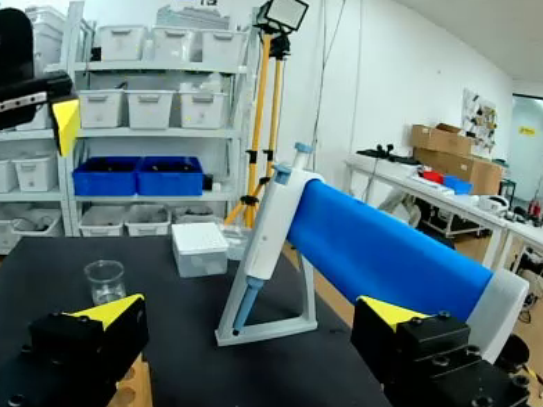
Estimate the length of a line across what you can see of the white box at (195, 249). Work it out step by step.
Physical size ≈ 10.6 cm
Opposite edges: (173, 252), (226, 246)
Size in the image = √((226 - 173)² + (252 - 246)²) = 53 px
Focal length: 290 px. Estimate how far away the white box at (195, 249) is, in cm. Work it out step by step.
Depth = focal length × physical size / size in the image = 290 × 10.6 / 53 = 58.0 cm
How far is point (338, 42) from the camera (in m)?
2.428
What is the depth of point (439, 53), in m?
2.825
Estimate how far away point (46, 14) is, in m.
1.229
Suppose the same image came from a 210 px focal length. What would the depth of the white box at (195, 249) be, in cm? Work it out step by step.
Depth = focal length × physical size / size in the image = 210 × 10.6 / 53 = 42.0 cm
